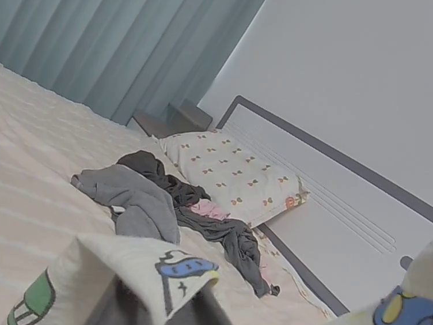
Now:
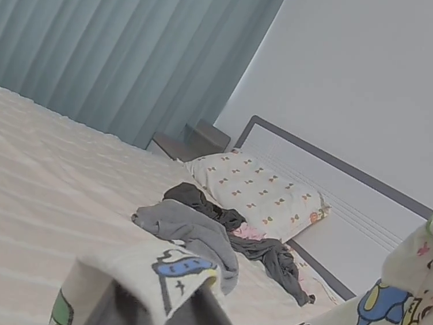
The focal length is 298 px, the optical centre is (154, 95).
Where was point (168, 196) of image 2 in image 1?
[120, 162]
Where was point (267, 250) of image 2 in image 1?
[228, 232]
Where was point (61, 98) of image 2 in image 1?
[36, 67]
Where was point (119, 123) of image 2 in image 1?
[97, 97]
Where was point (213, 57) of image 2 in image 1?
[198, 34]
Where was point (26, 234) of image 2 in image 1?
out of view
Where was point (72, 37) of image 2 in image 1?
[49, 5]
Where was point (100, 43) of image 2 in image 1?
[78, 12]
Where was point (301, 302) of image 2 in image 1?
[259, 292]
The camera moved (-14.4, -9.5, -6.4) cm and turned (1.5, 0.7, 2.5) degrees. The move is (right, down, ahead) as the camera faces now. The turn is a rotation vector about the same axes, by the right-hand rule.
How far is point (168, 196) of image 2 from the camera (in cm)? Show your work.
In image 1: (120, 162)
Lens distortion: small
With the camera's turn undone = (120, 162) rotated by (-1.5, -0.7, -2.5) degrees = (119, 172)
Disparity in x = 119 - 168 = -49 px
Pixels from centre = 119 - 154 = -35 px
Depth = (focal length × move right - pixels from centre × move ahead) / disparity = (298 × (-14.4) - (-35) × (-6.4)) / (-49) = (-4291.2 - 224) / (-49) = -4515.2 / (-49) = 92.1 cm
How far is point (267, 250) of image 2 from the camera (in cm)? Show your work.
In image 1: (228, 232)
Lens distortion: too large to triangulate
Depth by eye ≈ 88.1 cm
